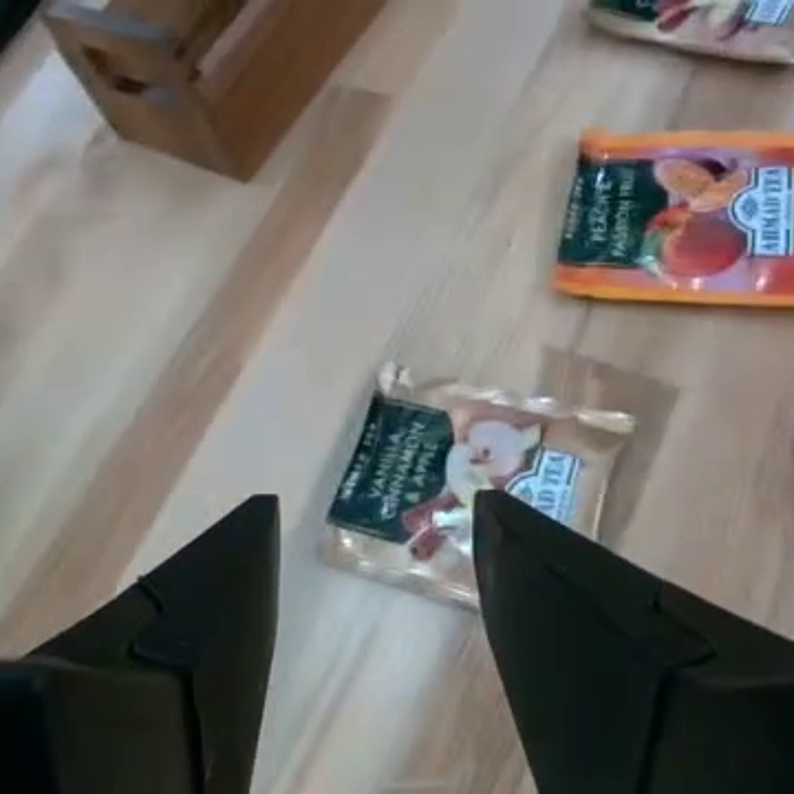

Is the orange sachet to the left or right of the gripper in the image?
right
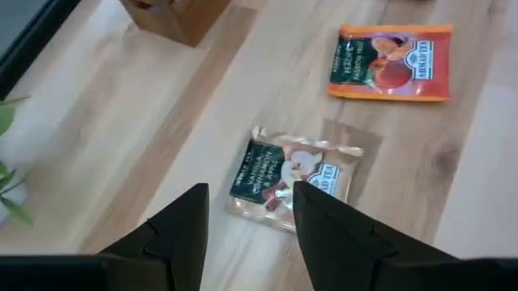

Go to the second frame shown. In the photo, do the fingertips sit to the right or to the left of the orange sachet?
left
